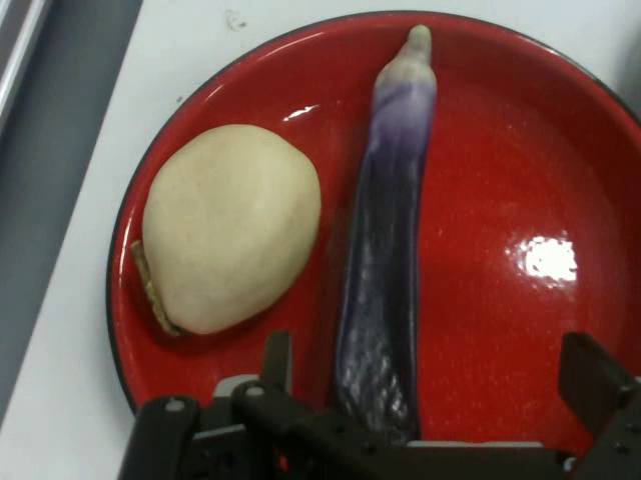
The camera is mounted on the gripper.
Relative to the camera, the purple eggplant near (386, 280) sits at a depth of 25 centimetres.
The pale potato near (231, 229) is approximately 7 centimetres in width.
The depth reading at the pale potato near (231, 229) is 24 centimetres.
